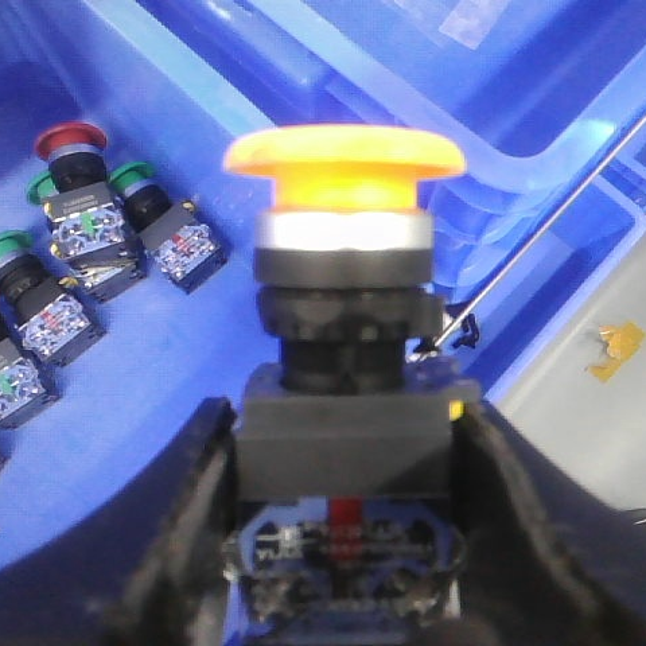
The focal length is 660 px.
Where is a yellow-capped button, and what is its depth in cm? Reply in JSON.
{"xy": [342, 167], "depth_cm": 9.4}
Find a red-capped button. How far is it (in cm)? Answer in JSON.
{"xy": [66, 133], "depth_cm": 36.4}
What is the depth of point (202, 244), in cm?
38.0
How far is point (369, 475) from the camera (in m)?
0.096
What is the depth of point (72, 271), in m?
0.372
